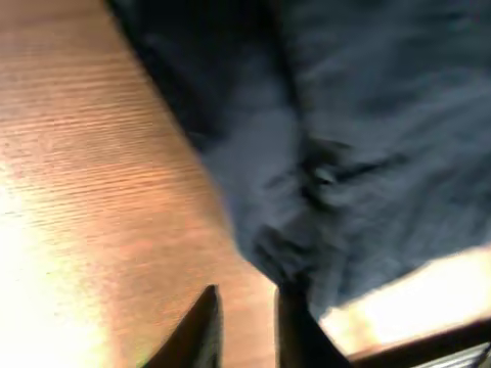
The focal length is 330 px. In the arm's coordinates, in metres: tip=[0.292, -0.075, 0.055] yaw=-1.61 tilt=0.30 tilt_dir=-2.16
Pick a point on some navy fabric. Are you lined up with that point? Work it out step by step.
Navy fabric: at (414, 122)
Going straight down, the gripper lands at: (211, 176)
Gap right in the picture: about 0.106 m
Gap up in the picture: about 0.013 m
Picture right, in the arm's axes = (cos(yaw), sin(yaw)) = (cos(-1.61), sin(-1.61)) = (-0.039, -0.999)
Picture up, in the arm's axes = (-sin(yaw), cos(yaw)) = (0.999, -0.039)
Move = gap right * picture right + gap up * picture up = 0.106 * (-0.039, -0.999) + 0.013 * (0.999, -0.039) = (0.009, -0.106) m
New position = tip + move = (0.292, -0.075) + (0.009, -0.106) = (0.301, -0.181) m
Length of the move = sqrt(0.009^2 + (-0.106)^2) = 0.106 m
Lined up (within 0.02 m)? 0.106 >= 0.02, so no
